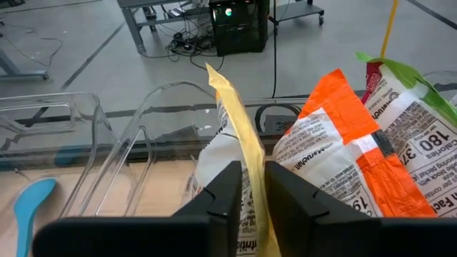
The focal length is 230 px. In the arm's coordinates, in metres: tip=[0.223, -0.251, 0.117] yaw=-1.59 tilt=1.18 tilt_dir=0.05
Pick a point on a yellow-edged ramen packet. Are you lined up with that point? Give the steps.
Yellow-edged ramen packet: at (232, 121)
Going straight down, the gripper lands at: (251, 169)
Error right in the image ≈ -0.006 m
Error up in the image ≈ 0.021 m
Image right, in the arm's axes = (cos(yaw), sin(yaw)) = (cos(-1.59), sin(-1.59)) = (-0.019, -1.000)
Image up, in the arm's axes = (-sin(yaw), cos(yaw)) = (1.000, -0.019)
Move = error right · image right + error up · image up = -0.006 · (-0.019, -1.000) + 0.021 · (1.000, -0.019) = (0.021, 0.006) m
Goal = tip + move = (0.223, -0.251) + (0.021, 0.006) = (0.244, -0.245) m
Length of the move = √(0.021² + 0.006²) = 0.022 m
Lined up (within 0.02 m)? 0.022 ≥ 0.02, so no
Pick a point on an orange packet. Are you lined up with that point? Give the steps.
Orange packet: at (350, 157)
Going straight down, the gripper lands at: (251, 169)
Error right in the image ≈ 0.044 m
Error up in the image ≈ -0.002 m
Image right, in the arm's axes = (cos(yaw), sin(yaw)) = (cos(-1.59), sin(-1.59)) = (-0.019, -1.000)
Image up, in the arm's axes = (-sin(yaw), cos(yaw)) = (1.000, -0.019)
Move = error right · image right + error up · image up = 0.044 · (-0.019, -1.000) + (-0.002) · (1.000, -0.019) = (-0.003, -0.044) m
Goal = tip + move = (0.223, -0.251) + (-0.003, -0.044) = (0.220, -0.295) m
Length of the move = √((-0.003)² + (-0.044)²) = 0.044 m
Lined up (within 0.02 m)? 0.044 ≥ 0.02, so no
